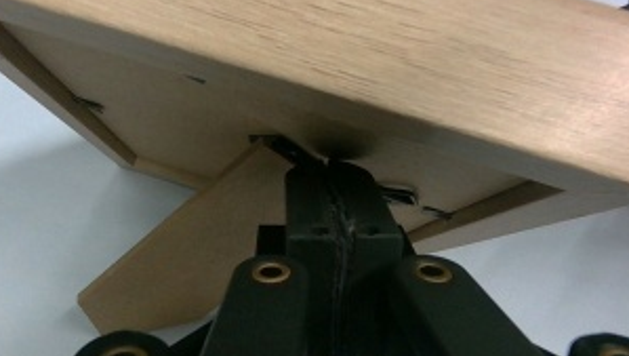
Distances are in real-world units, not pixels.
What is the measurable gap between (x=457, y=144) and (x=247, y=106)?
0.133 feet

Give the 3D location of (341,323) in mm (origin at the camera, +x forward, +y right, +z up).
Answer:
(78, 5, -25)

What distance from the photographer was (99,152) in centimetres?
18.1

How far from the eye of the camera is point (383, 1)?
0.226ft

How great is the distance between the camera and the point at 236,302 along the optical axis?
0.205ft

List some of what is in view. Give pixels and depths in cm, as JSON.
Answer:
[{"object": "fold-out stand", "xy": [173, 253], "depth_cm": 12.0}]

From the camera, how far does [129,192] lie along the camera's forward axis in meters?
0.172

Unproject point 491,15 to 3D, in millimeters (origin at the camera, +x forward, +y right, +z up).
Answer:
(71, 26, 24)

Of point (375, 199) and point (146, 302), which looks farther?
point (146, 302)

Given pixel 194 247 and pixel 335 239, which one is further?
pixel 194 247

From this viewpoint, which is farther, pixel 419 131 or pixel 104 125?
pixel 104 125

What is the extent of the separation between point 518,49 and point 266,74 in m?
0.038

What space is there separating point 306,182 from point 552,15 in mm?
51

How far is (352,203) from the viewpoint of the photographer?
8.6 centimetres

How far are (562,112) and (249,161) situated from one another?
6.2 centimetres

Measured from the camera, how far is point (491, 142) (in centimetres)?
7.6

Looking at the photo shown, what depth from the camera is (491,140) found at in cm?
7.5

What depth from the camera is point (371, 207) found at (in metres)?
0.085
